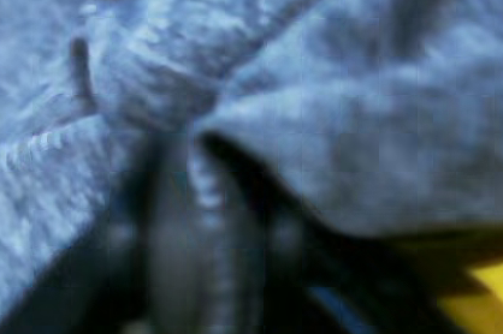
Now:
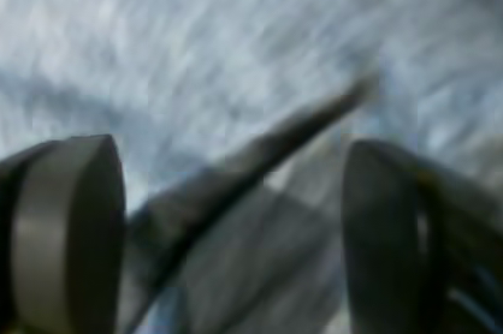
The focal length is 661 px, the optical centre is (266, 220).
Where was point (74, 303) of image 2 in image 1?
on the gripper
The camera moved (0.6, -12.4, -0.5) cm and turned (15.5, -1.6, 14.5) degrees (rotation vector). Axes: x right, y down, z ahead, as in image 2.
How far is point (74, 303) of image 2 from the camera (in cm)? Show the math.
Match in image 1: it moves with the camera, so can't triangulate
Depth ≈ 8.7 cm
